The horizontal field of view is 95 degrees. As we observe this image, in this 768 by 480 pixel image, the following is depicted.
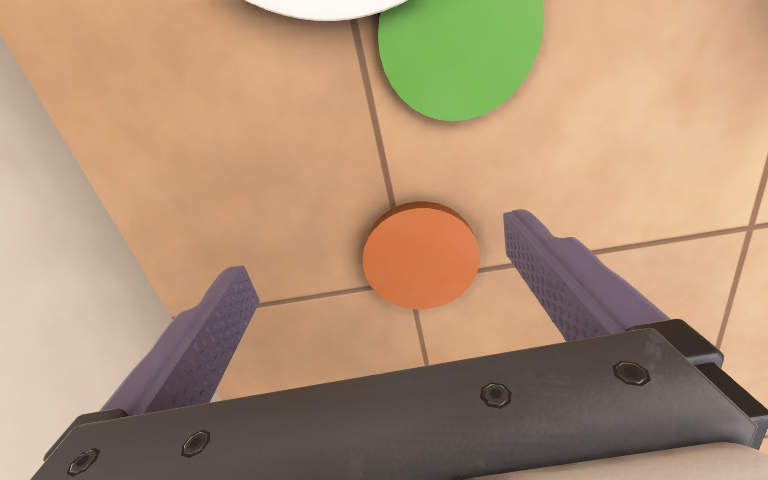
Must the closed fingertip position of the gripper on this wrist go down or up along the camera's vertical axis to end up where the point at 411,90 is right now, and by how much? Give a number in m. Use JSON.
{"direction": "up", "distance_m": 0.102}

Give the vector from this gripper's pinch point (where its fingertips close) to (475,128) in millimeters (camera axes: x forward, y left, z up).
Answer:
(86, -66, 84)

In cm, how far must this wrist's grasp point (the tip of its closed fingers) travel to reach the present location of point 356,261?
13.8

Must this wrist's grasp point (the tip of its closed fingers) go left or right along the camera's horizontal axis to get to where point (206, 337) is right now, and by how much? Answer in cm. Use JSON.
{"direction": "left", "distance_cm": 5.4}

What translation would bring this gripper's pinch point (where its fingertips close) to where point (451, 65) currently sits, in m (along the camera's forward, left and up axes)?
(0.062, -0.045, 0.114)

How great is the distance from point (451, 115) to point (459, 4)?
60 mm

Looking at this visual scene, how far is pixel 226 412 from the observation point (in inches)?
2.52

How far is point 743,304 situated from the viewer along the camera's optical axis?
0.970 feet

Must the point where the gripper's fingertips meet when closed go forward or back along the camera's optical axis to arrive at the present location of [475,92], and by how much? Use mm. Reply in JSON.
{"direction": "forward", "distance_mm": 68}

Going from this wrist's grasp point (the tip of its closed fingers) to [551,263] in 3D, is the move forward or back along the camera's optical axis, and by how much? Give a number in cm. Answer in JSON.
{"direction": "back", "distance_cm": 4.7}

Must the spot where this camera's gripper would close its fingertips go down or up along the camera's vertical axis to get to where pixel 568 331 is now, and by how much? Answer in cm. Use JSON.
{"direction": "down", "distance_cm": 1.8}

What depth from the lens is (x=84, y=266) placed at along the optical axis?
47.8cm

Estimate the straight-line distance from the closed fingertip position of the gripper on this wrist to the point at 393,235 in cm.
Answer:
11.0

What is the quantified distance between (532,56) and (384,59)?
0.088m

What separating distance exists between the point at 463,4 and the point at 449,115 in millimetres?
60

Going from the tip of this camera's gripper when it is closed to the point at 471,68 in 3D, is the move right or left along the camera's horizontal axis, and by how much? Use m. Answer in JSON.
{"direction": "right", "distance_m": 0.057}

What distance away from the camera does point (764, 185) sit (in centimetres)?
25.0

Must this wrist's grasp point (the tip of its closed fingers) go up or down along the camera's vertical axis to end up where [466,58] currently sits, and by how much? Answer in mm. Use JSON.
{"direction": "up", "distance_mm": 118}

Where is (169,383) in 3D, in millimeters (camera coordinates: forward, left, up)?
(97, 59, -39)

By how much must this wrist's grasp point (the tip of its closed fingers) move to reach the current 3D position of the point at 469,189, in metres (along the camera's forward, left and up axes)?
(0.106, -0.067, 0.045)
